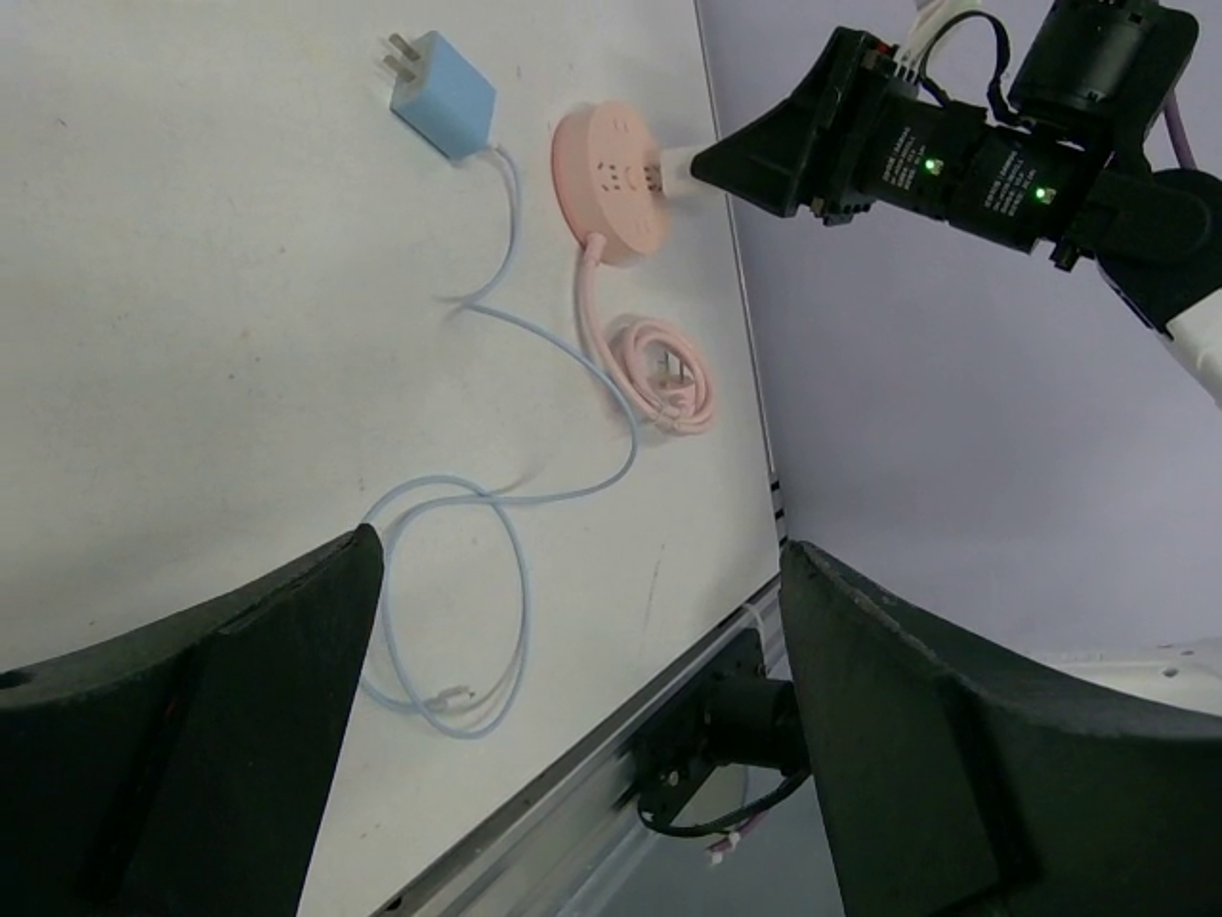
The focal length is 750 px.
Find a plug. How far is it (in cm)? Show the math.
Pixel: (443, 96)
Edges: (387, 45), (489, 143)
Apparent size = sqrt((489 - 387)^2 + (143 - 45)^2) = 141 px
True size: about 6.7 cm
Depth = focal length * true size / apparent size = 750 * 6.7 / 141 = 35.6 cm
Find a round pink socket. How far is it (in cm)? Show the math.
Pixel: (613, 176)
Edges: (595, 105), (623, 263)
Apparent size = sqrt((623 - 595)^2 + (263 - 105)^2) = 160 px
True size: about 9.9 cm
Depth = focal length * true size / apparent size = 750 * 9.9 / 160 = 46.4 cm
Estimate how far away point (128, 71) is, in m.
0.264
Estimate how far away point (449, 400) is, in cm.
38.1
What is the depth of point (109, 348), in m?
0.251
